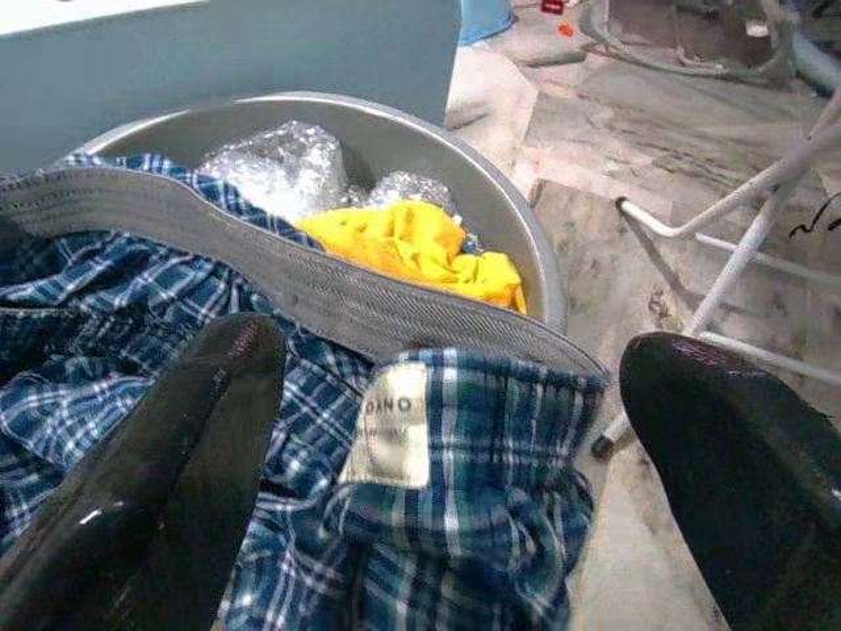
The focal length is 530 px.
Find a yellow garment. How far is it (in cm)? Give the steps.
Position in the image: (410, 242)
Edges: (322, 214), (515, 269)
Size in the image = √((515 − 322)² + (269 − 214)²) = 201 px
Physical size ≈ 12.4 cm
Depth = focal length × physical size / size in the image = 530 × 12.4 / 201 = 32.7 cm
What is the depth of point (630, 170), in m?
1.246
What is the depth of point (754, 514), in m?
0.068
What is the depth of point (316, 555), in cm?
15.1
